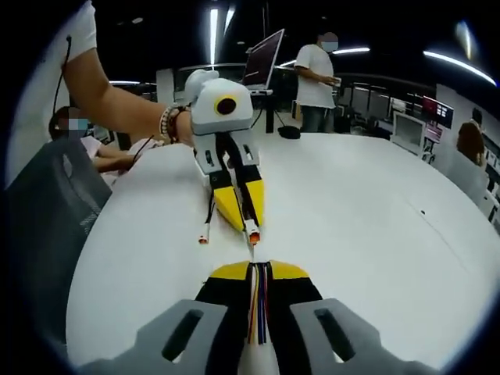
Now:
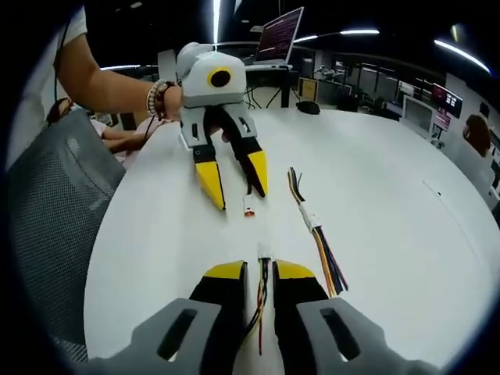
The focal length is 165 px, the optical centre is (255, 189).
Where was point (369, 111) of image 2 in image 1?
[362, 131]
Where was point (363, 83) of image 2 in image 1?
[356, 102]
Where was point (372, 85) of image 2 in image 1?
[364, 104]
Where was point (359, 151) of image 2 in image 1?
[334, 175]
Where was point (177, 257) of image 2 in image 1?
[141, 272]
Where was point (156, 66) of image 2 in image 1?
[155, 84]
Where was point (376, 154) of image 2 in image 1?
[352, 177]
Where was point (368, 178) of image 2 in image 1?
[337, 204]
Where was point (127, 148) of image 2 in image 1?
[119, 167]
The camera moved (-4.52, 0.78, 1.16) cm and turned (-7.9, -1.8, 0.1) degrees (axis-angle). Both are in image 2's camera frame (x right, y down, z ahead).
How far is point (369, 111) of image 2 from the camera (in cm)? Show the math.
In image 1: (362, 131)
Lens distortion: too large to triangulate
Estimated depth ≈ 358.0 cm
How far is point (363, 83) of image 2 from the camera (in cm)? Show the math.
In image 1: (356, 102)
Lens distortion: too large to triangulate
Estimated depth ≈ 334.3 cm
